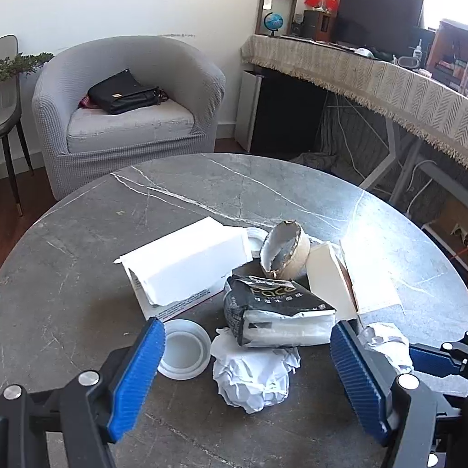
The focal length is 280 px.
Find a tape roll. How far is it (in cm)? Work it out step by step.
Pixel: (288, 250)
Endpoints: (262, 246), (308, 253)
Span in the image = sqrt((308 - 262)^2 + (253 - 246)^2) = 47 px
Real span: about 3.8 cm
Depth = focal length * real span / span in the image = 280 * 3.8 / 47 = 22.6 cm
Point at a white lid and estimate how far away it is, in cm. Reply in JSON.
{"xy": [183, 353], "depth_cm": 17.3}
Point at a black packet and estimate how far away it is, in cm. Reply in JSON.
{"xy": [275, 312], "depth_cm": 13.8}
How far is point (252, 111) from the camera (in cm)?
142.1
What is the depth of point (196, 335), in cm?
18.0
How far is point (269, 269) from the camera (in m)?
0.211
